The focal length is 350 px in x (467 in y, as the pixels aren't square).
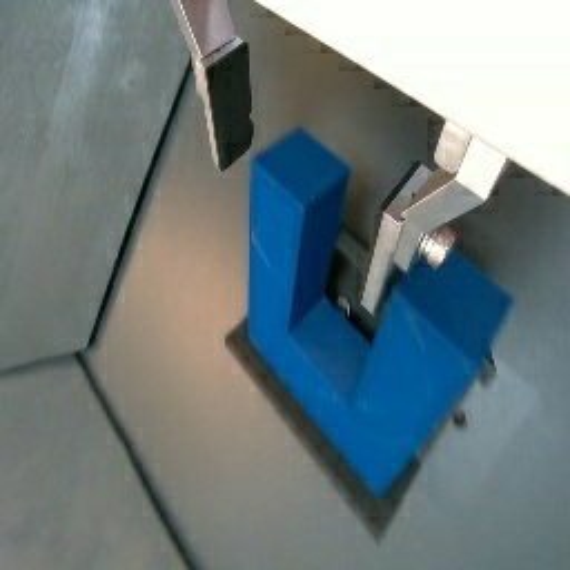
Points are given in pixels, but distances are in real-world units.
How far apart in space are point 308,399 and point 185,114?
0.671 feet

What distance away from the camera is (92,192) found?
299mm

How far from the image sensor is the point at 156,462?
29.9cm

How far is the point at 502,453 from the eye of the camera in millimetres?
176

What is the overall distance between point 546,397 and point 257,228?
6.03 inches

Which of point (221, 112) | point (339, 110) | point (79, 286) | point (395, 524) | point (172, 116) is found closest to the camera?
point (221, 112)

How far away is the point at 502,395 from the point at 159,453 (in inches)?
10.13

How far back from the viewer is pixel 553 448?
0.166m

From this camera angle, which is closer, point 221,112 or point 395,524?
point 221,112

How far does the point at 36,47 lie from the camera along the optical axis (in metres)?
0.263

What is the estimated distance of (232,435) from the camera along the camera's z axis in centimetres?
26.0

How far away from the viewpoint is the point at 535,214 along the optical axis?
0.171 m

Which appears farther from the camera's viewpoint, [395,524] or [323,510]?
[323,510]

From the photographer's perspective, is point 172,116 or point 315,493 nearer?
point 315,493

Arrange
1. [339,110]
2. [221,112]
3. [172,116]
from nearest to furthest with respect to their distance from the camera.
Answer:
[221,112]
[339,110]
[172,116]

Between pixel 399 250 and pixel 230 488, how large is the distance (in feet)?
0.689

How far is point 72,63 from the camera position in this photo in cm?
26.9

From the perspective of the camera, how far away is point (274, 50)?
0.246 m

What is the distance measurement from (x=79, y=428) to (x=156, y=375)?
0.090 meters

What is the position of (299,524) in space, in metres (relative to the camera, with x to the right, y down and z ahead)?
(0.014, 0.121, 0.232)

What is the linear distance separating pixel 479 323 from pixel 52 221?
1.078ft

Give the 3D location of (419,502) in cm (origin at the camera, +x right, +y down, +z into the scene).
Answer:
(8.0, 9.3, 19.5)

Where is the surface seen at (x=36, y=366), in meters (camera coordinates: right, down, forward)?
(-0.242, 0.061, 0.344)
